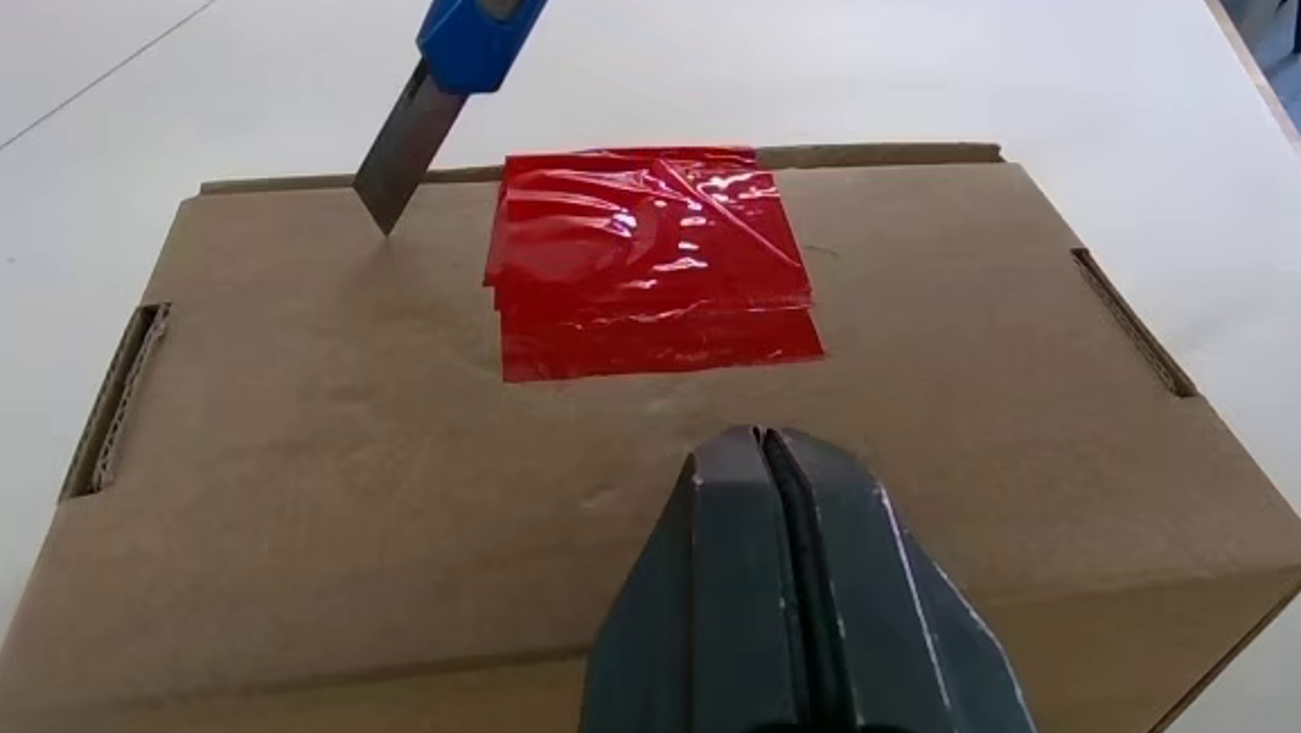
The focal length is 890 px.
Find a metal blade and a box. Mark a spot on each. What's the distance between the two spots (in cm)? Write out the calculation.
Metal blade: pixel (413, 134), depth ≈ 14.5 cm
Box: pixel (337, 555), depth ≈ 9.8 cm
Offset across the image ≈ 6.2 cm
Depth offset = 14.5 - 9.8 = 4.7 cm
Straight-line distance = sqrt(offset across the image^2 + depth offset^2) = sqrt(6.2^2 + 4.7^2) = 7.8 cm
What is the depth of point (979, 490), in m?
0.111
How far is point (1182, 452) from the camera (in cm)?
11.8
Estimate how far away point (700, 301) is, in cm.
13.6
